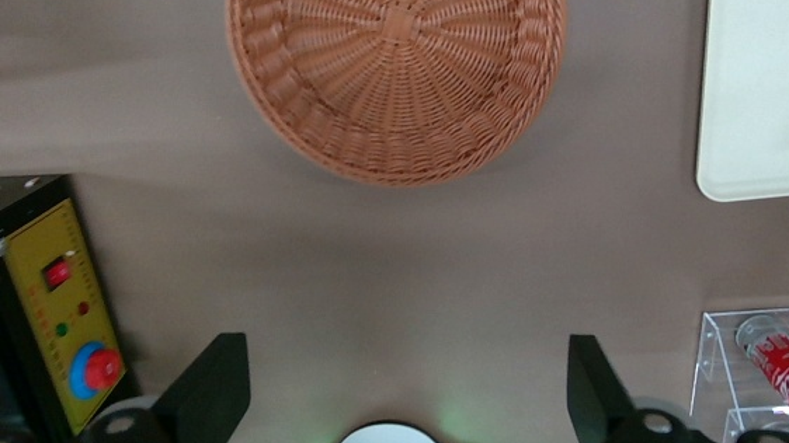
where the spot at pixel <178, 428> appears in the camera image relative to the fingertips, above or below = Below.
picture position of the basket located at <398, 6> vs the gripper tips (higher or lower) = Higher.
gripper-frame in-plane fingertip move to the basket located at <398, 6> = 1 in left, 6 in up.
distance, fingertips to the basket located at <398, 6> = 16 in.
